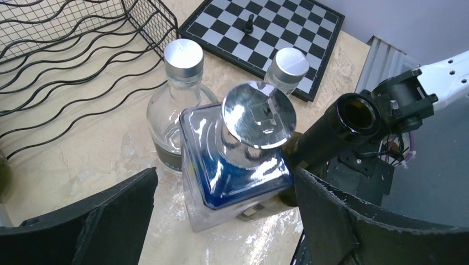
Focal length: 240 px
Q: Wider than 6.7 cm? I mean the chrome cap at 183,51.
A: No
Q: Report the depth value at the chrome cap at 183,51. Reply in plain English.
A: From the viewpoint of this photo, the chrome cap at 183,51 is 19.8 cm away.
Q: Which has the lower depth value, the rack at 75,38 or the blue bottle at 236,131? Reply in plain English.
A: Of the blue bottle at 236,131 and the rack at 75,38, the one nearer the lens is the blue bottle.
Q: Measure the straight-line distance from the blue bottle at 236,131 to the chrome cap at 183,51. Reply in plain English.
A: Going straight from the blue bottle at 236,131 to the chrome cap at 183,51 covers 13.1 cm.
